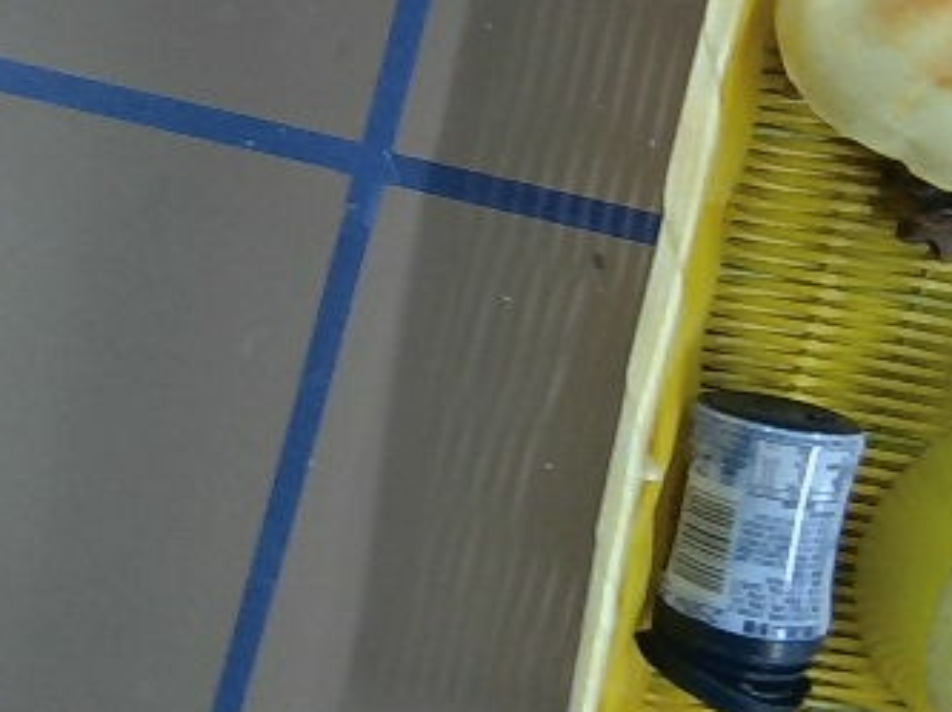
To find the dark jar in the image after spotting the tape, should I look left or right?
Left

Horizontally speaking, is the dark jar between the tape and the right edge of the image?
No

